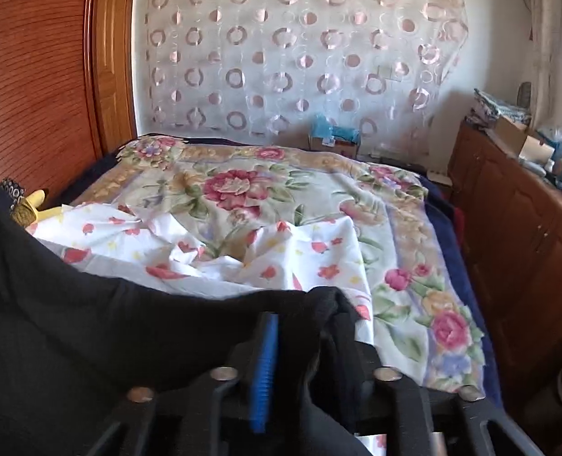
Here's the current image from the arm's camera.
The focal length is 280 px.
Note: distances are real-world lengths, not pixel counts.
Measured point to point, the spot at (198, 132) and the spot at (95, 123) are 964 millimetres apart.
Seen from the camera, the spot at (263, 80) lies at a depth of 1661 millimetres.
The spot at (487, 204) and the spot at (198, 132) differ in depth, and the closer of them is the spot at (487, 204).
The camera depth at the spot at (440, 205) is 1000 millimetres.
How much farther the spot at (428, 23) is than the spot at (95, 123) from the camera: 165 millimetres.
